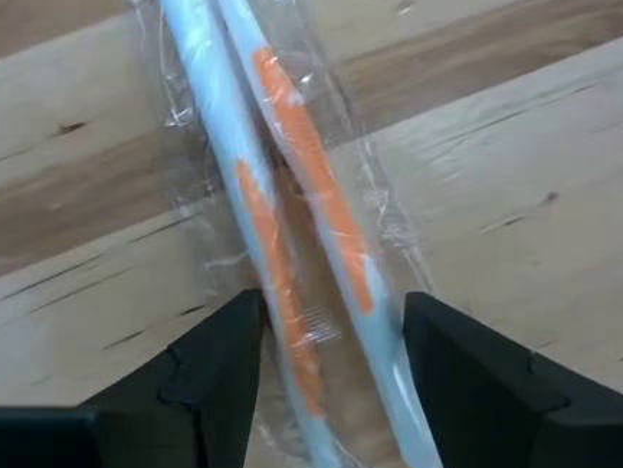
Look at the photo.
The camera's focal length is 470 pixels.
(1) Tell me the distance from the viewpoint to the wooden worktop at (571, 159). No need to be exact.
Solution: 12 centimeters
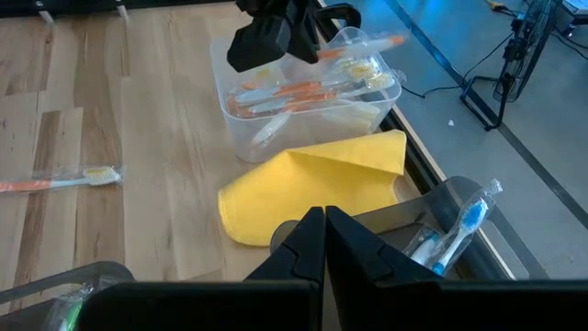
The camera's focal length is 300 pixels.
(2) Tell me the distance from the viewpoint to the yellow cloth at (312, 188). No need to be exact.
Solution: 32 centimeters
